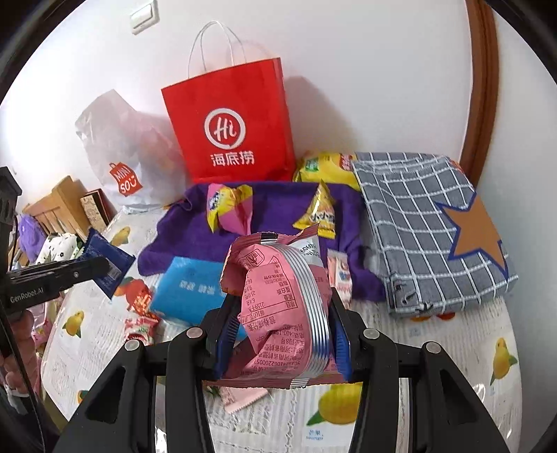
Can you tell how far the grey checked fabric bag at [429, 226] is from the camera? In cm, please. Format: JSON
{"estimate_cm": 29.7}

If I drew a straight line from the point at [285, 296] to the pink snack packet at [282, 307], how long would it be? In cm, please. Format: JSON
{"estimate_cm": 0.5}

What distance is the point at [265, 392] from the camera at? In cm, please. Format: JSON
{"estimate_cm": 18.1}

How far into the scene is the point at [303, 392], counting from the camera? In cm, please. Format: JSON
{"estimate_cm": 18.1}

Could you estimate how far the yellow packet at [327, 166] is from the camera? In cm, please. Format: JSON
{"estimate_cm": 42.3}

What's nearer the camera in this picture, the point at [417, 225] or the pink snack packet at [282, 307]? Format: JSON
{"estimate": "pink snack packet at [282, 307]"}

